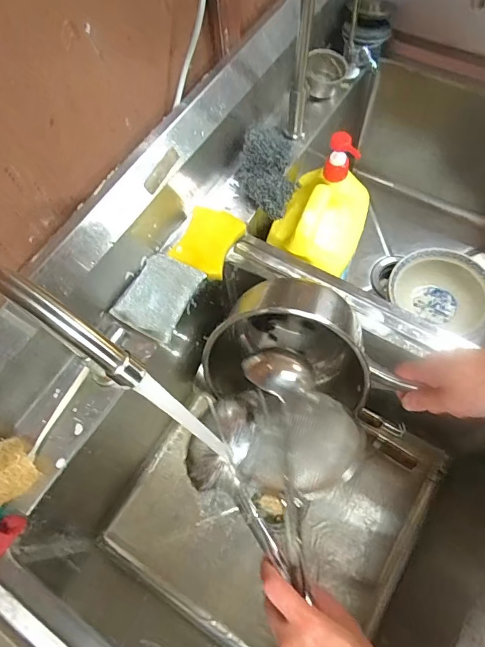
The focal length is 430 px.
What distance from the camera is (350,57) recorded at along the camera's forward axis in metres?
0.736

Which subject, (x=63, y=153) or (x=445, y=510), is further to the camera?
(x=445, y=510)

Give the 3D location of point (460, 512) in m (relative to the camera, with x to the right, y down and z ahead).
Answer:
(0.351, 0.303, 0.697)

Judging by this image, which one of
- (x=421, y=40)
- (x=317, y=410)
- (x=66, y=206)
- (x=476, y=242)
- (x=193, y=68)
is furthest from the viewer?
(x=476, y=242)

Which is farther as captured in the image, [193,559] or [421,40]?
[421,40]

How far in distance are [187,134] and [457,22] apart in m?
0.513

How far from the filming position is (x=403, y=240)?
0.926m

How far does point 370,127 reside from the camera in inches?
35.86

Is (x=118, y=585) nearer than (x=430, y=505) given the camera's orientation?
Yes

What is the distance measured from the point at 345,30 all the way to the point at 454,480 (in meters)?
0.796

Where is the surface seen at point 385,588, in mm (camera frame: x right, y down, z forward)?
(218, 404, 662)

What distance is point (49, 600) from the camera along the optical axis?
1.513 ft

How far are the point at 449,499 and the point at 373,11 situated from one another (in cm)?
82.5

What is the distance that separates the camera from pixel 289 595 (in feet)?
1.190

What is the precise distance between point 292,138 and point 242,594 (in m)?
0.722

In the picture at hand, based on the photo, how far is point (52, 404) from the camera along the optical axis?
54.8cm

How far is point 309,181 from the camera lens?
69.6 cm

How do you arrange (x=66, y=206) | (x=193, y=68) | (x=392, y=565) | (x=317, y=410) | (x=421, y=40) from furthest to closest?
(x=421, y=40), (x=392, y=565), (x=193, y=68), (x=66, y=206), (x=317, y=410)

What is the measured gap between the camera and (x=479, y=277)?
786 mm

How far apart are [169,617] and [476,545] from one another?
48.0 cm

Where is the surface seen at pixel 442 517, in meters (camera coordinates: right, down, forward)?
(0.322, 0.312, 0.697)

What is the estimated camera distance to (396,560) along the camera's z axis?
2.231 feet

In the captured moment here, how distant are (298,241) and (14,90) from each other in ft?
1.208
